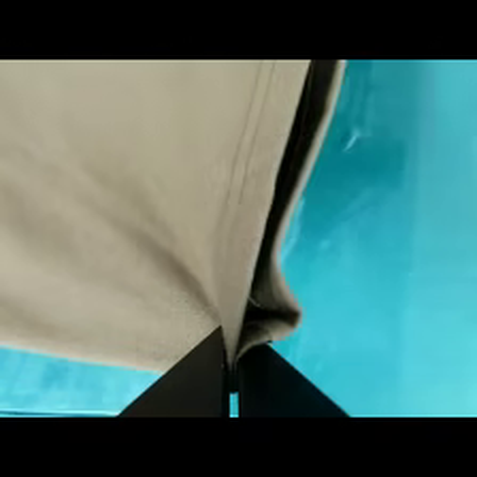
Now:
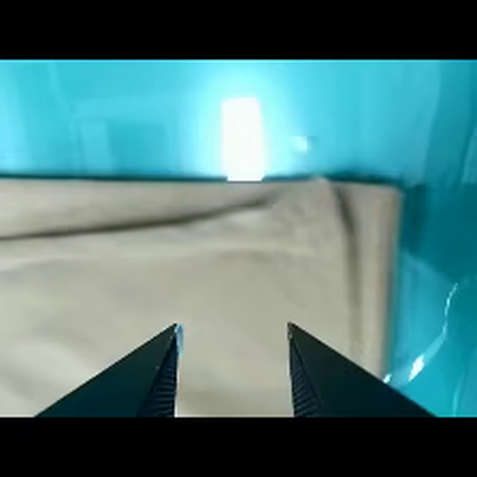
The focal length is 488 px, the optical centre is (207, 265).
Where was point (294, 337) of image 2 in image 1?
on the gripper
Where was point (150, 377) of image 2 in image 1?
on the gripper
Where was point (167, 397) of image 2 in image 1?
on the gripper
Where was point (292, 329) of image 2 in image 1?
on the gripper
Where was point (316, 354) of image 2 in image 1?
on the gripper
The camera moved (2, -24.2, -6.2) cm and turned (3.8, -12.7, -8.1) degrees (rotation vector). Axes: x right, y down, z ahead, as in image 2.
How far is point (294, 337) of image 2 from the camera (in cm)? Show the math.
Match in image 1: it moves with the camera, so can't triangulate
Depth by eye ≈ 15.2 cm
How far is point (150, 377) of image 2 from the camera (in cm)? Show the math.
Match in image 1: it moves with the camera, so can't triangulate
Depth by eye ≈ 12.8 cm
